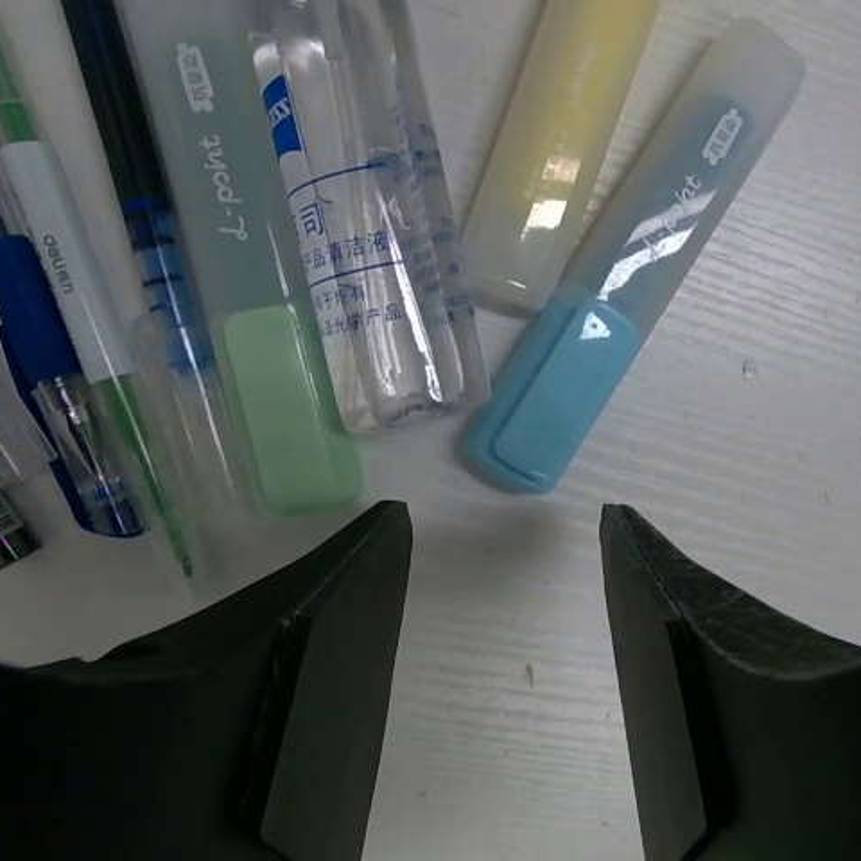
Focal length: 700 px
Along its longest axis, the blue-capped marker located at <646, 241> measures 12 cm.
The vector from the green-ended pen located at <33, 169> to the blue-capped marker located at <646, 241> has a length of 13 cm.
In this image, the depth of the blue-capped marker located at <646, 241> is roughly 16 cm.
